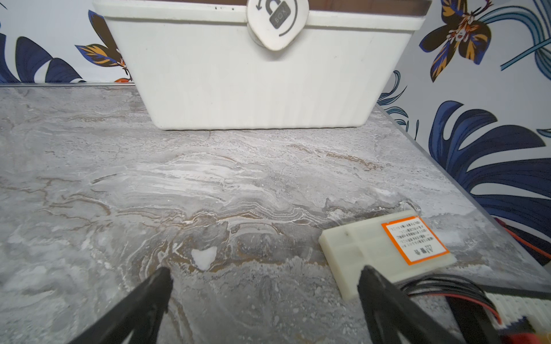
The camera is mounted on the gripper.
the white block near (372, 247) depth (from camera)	0.16 m
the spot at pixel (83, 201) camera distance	0.19 m
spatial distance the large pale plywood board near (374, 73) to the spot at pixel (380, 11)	not visible
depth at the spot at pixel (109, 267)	0.15 m
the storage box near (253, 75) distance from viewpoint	0.22 m
